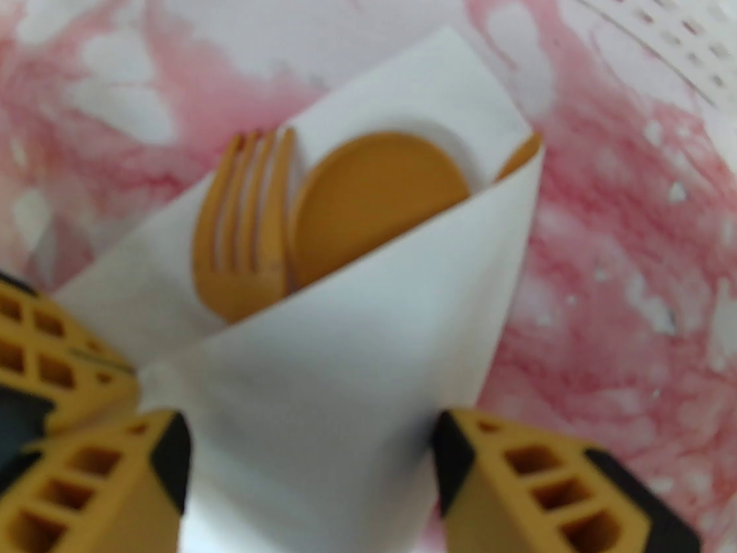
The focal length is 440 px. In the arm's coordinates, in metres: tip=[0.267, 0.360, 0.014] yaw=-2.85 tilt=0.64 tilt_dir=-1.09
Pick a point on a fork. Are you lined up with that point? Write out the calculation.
Fork: pixel (240, 274)
Where the gripper would land if lowered straight down: (323, 436)
Error right in the picture ≈ -0.019 m
Error up in the picture ≈ 0.038 m
Picture right, in the arm's axes = (cos(yaw), sin(yaw)) = (cos(-2.85), sin(-2.85)) = (-0.958, -0.287)
Picture up, in the arm's axes = (-sin(yaw), cos(yaw)) = (0.287, -0.958)
Move = error right * picture right + error up * picture up = -0.019 * (-0.958, -0.287) + 0.038 * (0.287, -0.958) = (0.029, -0.031) m
Goal = tip + move = (0.267, 0.360) + (0.029, -0.031) = (0.296, 0.329) m
Distance to move = sqrt(0.029^2 + (-0.031)^2) = 0.042 m
Lined up (within 0.02 m)? 0.042 >= 0.02, so no
